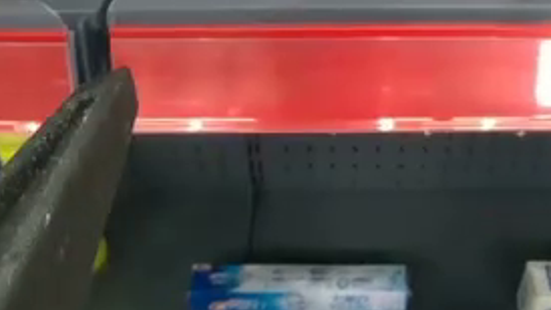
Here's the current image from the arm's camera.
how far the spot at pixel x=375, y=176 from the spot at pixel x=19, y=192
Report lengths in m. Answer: roughly 0.696 m
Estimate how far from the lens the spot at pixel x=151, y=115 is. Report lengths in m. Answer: roughly 0.263 m
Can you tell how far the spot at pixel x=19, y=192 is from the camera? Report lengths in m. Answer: roughly 0.100 m
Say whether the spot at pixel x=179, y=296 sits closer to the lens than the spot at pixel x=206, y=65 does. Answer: no
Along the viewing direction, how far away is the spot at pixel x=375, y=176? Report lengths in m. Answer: roughly 0.778 m
